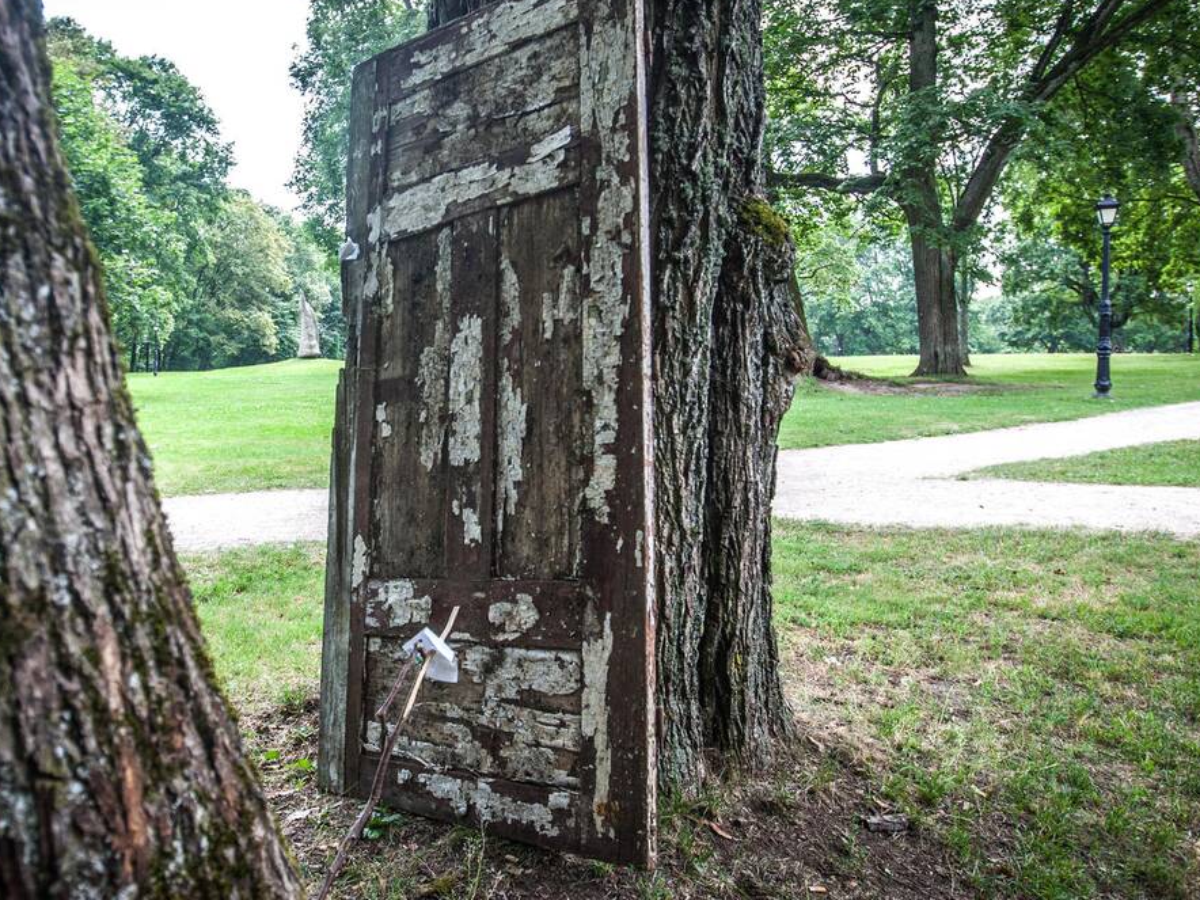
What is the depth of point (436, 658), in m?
2.229
